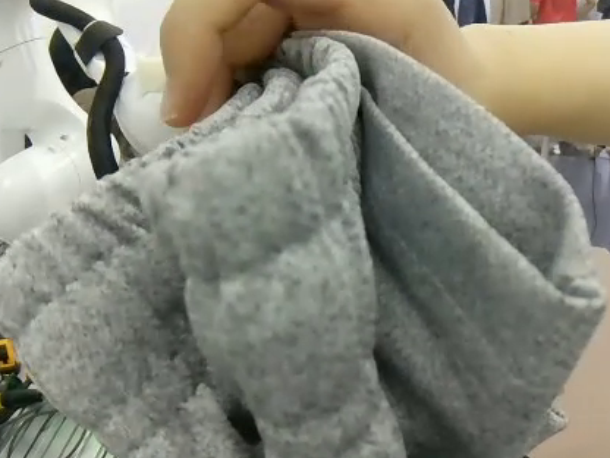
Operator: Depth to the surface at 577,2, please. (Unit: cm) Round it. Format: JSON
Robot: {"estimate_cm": 316}
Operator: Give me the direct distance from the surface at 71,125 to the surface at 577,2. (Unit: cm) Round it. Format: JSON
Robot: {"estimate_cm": 362}
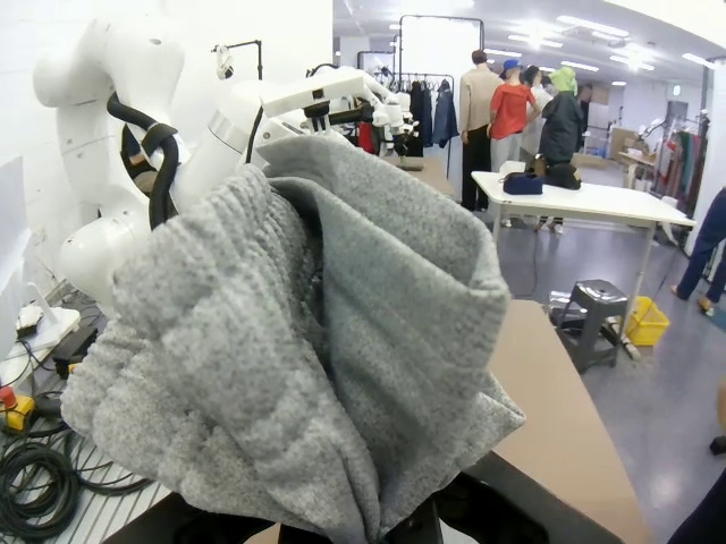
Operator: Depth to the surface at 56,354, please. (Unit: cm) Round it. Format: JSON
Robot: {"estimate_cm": 77}
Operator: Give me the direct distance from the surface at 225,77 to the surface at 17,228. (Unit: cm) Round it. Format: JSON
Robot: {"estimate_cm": 185}
